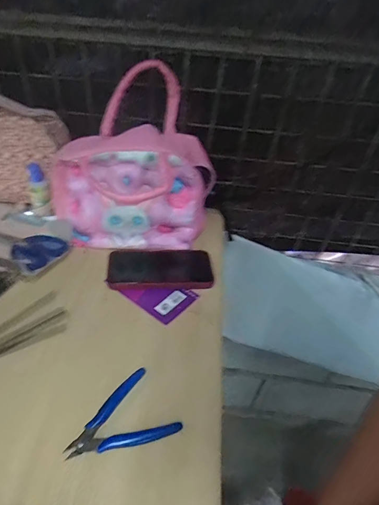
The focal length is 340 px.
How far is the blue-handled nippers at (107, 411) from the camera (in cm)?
37.2
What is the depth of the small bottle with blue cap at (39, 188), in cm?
60.3
